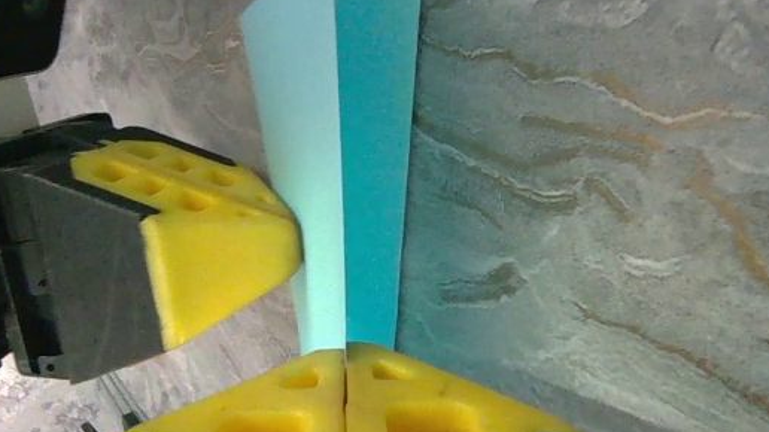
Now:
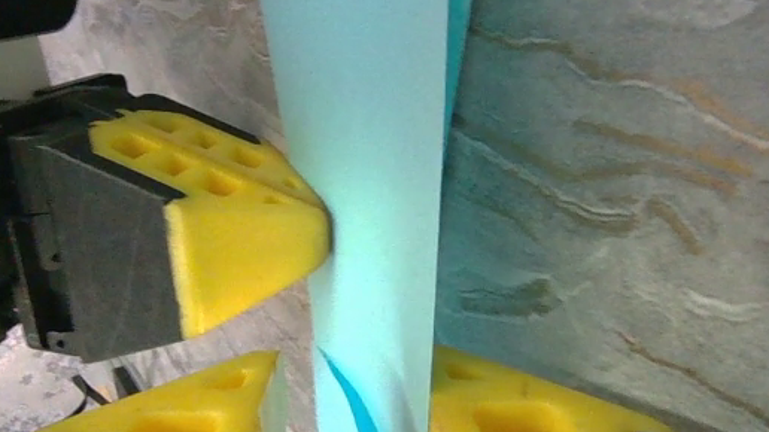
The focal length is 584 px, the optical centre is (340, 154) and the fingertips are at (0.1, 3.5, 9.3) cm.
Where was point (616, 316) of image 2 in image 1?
[570, 287]
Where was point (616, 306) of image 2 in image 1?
[570, 277]
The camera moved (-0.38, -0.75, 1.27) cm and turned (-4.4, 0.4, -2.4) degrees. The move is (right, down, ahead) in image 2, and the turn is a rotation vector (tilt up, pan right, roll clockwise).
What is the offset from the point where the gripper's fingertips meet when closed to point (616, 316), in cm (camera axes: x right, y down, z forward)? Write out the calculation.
Same point in image 1: (570, 287)
Lens distortion: small
Corrected for the turn = (570, 287) rotated by (4.4, -0.4, 2.4) degrees = (557, 249)
Parallax in y = 249 - 316 = -67 px
Pixels from centre = 249 - 154 = 95 px
Depth = (focal length * move down - pixels from centre * move ahead) / parallax = (584 * (-0.75) - 95 * 1.27) / (-67) = (-438 - 120.65) / (-67) = -558.65 / (-67) = 8.3 cm
Right of the camera = (x - centre x) * depth / focal length = (616 - 340) * 8.3 / 584 = 3.9 cm
Down from the camera = (y - centre y) * depth / focal length = (316 - 154) * 8.3 / 584 = 2.3 cm
From the fingertips = (right, down, depth) - fingertips = (3.9, 2.3, 8.3) - (0.1, 3.5, 9.3) = (3.8, -1.2, -1.0) cm
If I closed now, would that point be between the fingertips? maybe
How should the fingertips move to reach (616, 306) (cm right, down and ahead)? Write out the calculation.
Same point in image 1: (570, 277)
Lens distortion: small
Corrected for the turn = (570, 277) rotated by (4.4, -0.4, 2.4) degrees = (558, 240)
Parallax in y = 240 - 306 = -66 px
Pixels from centre = 240 - 154 = 86 px
Depth = (focal length * move down - pixels from centre * move ahead) / parallax = (584 * (-0.75) - 86 * 1.27) / (-66) = (-438 - 109.22) / (-66) = -547.22 / (-66) = 8.3 cm
Right of the camera = (x - centre x) * depth / focal length = (616 - 340) * 8.3 / 584 = 3.9 cm
Down from the camera = (y - centre y) * depth / focal length = (306 - 154) * 8.3 / 584 = 2.2 cm
From the fingertips = (right, down, depth) - fingertips = (3.9, 2.2, 8.3) - (0.1, 3.5, 9.3) = (3.8, -1.3, -1.0) cm
If I closed now, would that point be between the fingertips? maybe
